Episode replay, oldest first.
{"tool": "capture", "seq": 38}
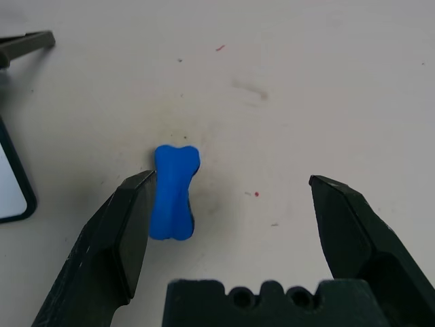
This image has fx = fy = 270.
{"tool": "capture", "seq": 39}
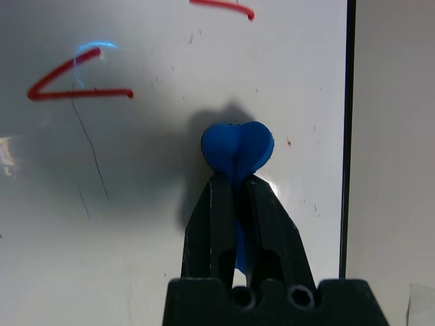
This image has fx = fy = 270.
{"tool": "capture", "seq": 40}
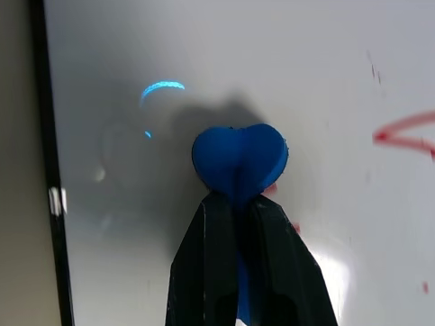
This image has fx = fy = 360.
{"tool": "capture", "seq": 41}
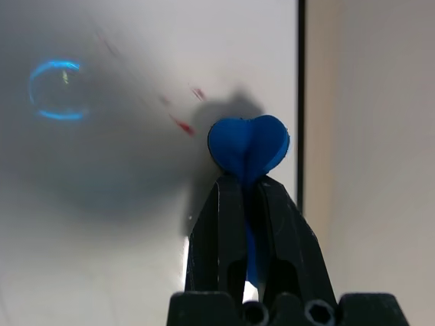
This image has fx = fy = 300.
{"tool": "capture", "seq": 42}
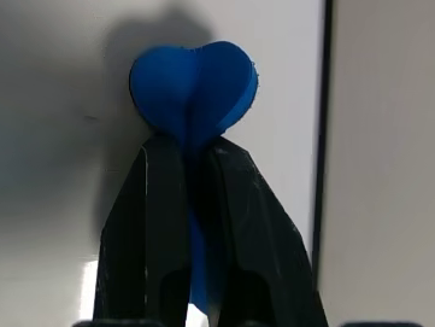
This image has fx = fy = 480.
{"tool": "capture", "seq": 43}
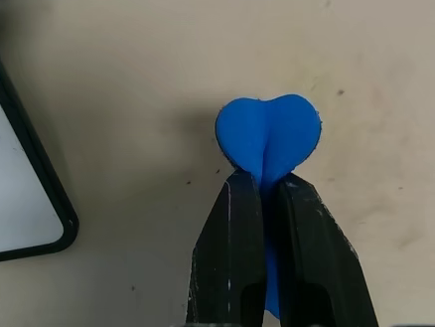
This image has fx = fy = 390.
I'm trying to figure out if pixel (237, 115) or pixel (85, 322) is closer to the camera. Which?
pixel (237, 115)
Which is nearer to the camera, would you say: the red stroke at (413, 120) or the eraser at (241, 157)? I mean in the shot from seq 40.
the eraser
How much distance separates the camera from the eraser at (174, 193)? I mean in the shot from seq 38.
roughly 0.179 meters
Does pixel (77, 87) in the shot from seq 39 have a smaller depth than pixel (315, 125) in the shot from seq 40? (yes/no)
yes
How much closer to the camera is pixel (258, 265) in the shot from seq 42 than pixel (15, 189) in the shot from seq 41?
0.025 meters
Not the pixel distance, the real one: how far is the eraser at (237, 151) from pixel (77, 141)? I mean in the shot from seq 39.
roughly 0.069 meters
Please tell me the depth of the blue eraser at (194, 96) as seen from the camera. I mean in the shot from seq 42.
roughly 0.121 meters
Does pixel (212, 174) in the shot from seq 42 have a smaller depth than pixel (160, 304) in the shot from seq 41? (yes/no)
yes
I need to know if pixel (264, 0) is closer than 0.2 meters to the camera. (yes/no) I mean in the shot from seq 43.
yes
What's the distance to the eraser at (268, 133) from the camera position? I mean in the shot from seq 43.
roughly 0.116 meters
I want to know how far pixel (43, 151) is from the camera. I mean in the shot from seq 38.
roughly 0.208 meters
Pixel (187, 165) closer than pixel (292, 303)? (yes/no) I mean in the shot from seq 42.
no
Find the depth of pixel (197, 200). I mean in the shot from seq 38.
roughly 0.192 meters
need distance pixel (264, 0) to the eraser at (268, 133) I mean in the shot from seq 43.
roughly 0.072 meters
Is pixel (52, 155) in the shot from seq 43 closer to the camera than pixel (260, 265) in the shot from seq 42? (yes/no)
no
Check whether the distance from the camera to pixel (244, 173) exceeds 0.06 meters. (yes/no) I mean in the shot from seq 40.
yes
